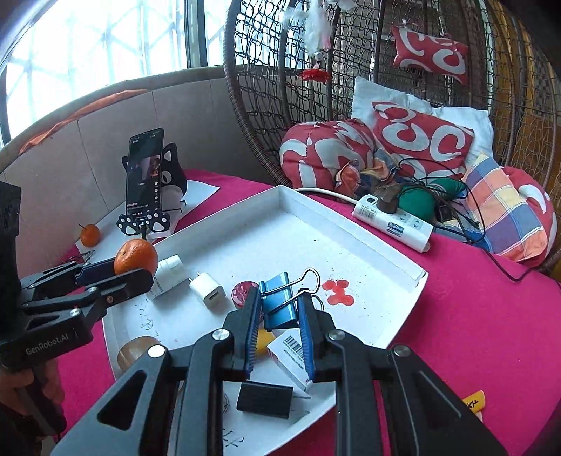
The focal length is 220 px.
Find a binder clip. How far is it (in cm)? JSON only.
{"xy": [279, 300], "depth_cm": 12.2}
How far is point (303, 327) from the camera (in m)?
0.090
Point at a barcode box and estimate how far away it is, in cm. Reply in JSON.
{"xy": [285, 350], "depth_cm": 15.5}
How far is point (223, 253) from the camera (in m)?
0.284
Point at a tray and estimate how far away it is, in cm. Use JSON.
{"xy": [277, 230], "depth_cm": 31.5}
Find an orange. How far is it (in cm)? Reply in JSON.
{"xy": [135, 254], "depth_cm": 13.7}
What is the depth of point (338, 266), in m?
0.258
